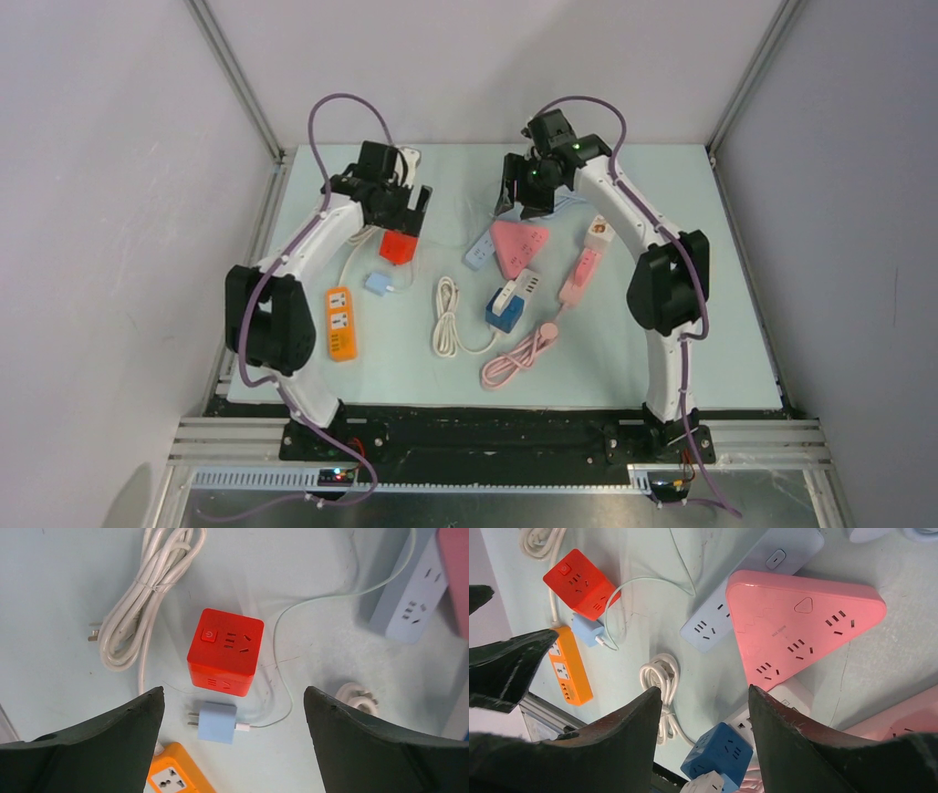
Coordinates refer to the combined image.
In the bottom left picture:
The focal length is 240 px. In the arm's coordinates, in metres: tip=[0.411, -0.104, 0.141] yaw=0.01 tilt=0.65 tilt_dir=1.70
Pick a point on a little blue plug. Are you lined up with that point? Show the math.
Little blue plug: at (217, 722)
Spot straight below the gripper: (240, 668)
Gap right in the picture ≈ -0.030 m
Gap up in the picture ≈ -0.078 m
Picture right, in the arm's axes = (cos(yaw), sin(yaw)) = (cos(0.01), sin(0.01)) = (1.000, 0.010)
Picture up, in the arm's axes = (-sin(yaw), cos(yaw)) = (-0.010, 1.000)
Move = gap right × picture right + gap up × picture up = -0.030 × (1.000, 0.010) + (-0.078) × (-0.010, 1.000) = (-0.029, -0.078) m
Target = tip + move = (0.411, -0.104) + (-0.029, -0.078) = (0.382, -0.182) m
Length of the move = √((-0.029)² + (-0.078)²) = 0.083 m
Lined up (within 0.02 m)? 0.083 ≥ 0.02, so no
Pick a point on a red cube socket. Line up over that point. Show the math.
Red cube socket: at (226, 652)
Spot straight below the gripper: (240, 668)
Gap right in the picture ≈ -0.013 m
Gap up in the picture ≈ 0.012 m
Picture right, in the arm's axes = (cos(yaw), sin(yaw)) = (cos(0.01), sin(0.01)) = (1.000, 0.010)
Picture up, in the arm's axes = (-sin(yaw), cos(yaw)) = (-0.010, 1.000)
Move = gap right × picture right + gap up × picture up = -0.013 × (1.000, 0.010) + 0.012 × (-0.010, 1.000) = (-0.013, 0.012) m
Target = tip + move = (0.411, -0.104) + (-0.013, 0.012) = (0.398, -0.092) m
Length of the move = √((-0.013)² + 0.012²) = 0.018 m
Lined up before the move (within 0.02 m)? 0.018 < 0.02, so yes
